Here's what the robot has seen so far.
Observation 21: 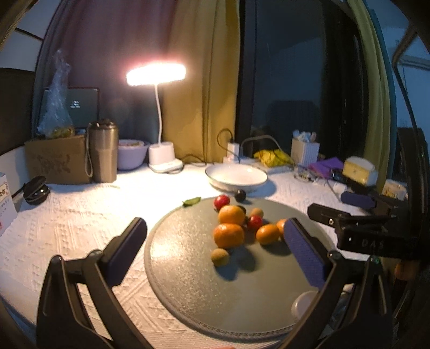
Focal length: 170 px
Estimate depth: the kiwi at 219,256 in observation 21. 18.6 centimeters
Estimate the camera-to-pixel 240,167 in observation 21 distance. 53.7 centimeters
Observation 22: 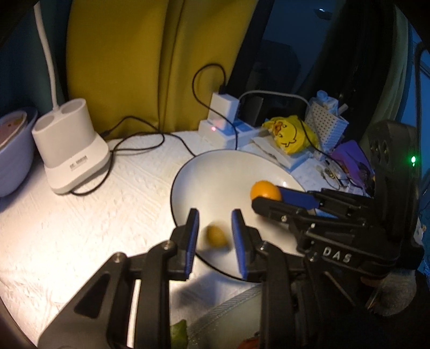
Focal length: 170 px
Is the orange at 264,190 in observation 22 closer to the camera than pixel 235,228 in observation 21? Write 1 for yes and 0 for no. 1
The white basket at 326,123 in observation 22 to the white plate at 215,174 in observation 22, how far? 33.8 centimeters
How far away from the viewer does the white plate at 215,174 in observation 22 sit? 21.4 centimeters
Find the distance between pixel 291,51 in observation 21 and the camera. 63.9 centimeters
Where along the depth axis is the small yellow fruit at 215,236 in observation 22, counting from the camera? 14.1 centimeters
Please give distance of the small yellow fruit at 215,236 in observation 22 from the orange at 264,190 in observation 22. 6.8 centimeters
